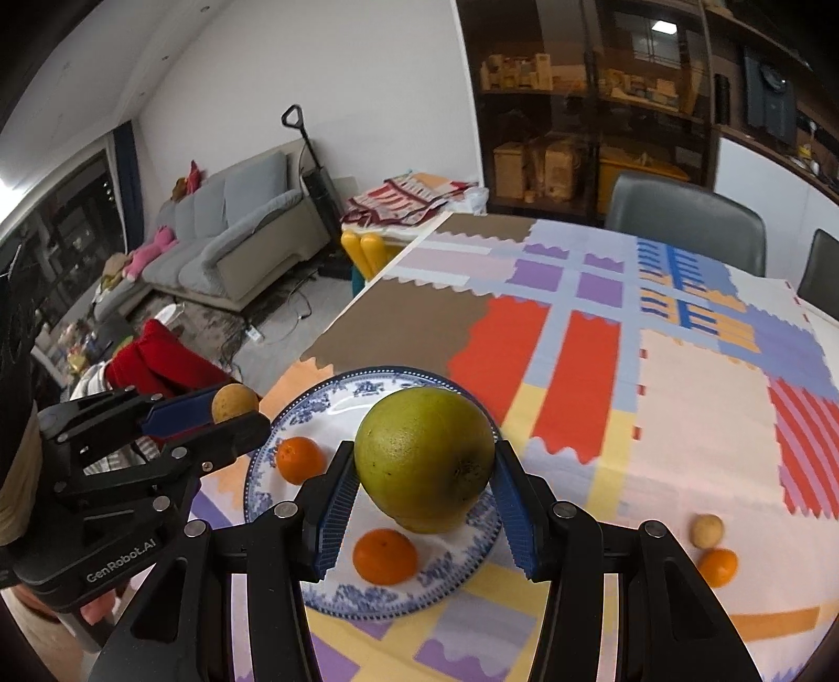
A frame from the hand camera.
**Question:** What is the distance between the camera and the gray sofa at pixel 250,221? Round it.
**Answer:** Its depth is about 145 centimetres.

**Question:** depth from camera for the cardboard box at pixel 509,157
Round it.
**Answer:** It's roughly 103 centimetres from the lens.

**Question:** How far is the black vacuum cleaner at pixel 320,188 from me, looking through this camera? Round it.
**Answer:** It's about 157 centimetres away.

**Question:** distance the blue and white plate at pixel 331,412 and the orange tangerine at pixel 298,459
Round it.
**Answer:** Close to 7 centimetres.

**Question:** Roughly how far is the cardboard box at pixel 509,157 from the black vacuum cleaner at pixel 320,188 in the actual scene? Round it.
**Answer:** The distance is about 107 centimetres.

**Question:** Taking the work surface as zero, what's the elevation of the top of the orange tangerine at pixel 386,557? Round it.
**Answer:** It reaches 4 centimetres.

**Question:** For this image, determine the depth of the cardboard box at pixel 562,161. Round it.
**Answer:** That's 96 centimetres.

